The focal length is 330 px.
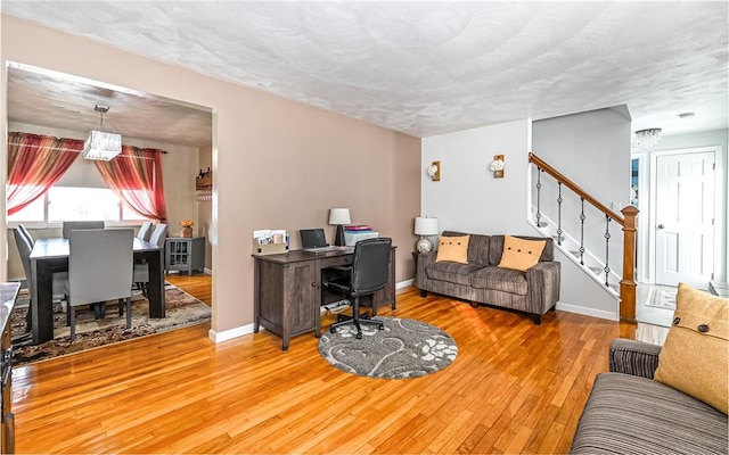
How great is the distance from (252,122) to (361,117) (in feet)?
5.02

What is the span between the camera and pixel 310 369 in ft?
8.57

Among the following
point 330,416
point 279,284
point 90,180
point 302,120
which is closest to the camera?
point 330,416

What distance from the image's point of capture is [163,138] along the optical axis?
19.2ft

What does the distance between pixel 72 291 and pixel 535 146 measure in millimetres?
6065

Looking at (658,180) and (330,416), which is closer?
(330,416)

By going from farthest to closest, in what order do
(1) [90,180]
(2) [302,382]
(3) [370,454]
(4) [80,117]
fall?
(1) [90,180], (4) [80,117], (2) [302,382], (3) [370,454]

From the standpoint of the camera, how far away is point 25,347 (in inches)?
113

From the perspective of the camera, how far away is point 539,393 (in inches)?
89.4

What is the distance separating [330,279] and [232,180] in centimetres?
147

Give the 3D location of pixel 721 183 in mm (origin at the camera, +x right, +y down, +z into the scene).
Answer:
(5384, -661, 5031)

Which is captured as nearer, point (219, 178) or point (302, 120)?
point (219, 178)

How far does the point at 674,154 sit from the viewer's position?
5.49m

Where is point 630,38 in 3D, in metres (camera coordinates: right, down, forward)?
(1.88, -1.34, 2.36)

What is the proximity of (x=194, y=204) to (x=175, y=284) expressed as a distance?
6.49 ft

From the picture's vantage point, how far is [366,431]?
6.15 ft

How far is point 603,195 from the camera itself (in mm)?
4672

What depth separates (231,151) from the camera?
10.6ft

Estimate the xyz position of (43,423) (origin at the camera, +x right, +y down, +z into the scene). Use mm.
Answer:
(-1838, 1127, 1913)

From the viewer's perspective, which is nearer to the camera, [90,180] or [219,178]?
[219,178]

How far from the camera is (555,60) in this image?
2.71m

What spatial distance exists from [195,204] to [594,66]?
6.73 m

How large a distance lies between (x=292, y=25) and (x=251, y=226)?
1.92m
